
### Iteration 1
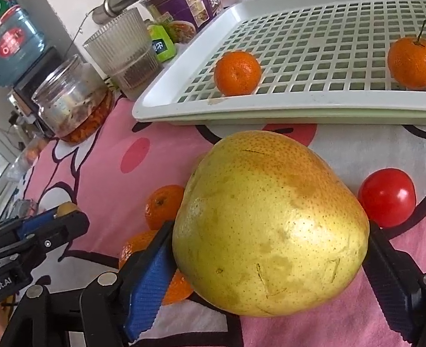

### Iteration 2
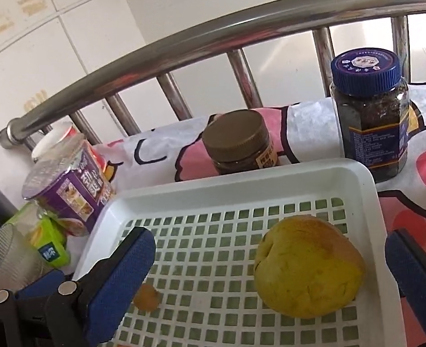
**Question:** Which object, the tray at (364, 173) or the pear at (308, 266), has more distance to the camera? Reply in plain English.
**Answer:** The tray sits farther back.

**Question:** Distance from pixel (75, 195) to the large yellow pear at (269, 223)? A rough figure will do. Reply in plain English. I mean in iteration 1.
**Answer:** Straight line: 27 centimetres.

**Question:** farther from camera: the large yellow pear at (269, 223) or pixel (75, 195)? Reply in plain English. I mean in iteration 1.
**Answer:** pixel (75, 195)

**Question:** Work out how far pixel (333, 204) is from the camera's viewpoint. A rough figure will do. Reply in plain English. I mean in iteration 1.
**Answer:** It's about 8 centimetres away.

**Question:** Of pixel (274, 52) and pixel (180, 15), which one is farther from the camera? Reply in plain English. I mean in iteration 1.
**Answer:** I think pixel (180, 15).

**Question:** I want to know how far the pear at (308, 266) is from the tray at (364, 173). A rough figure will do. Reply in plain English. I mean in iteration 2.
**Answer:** Just about 12 centimetres.

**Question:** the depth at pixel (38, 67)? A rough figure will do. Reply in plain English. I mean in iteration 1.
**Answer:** 78 centimetres, roughly.

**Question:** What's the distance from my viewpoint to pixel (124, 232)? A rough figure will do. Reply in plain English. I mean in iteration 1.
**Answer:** Approximately 21 centimetres.

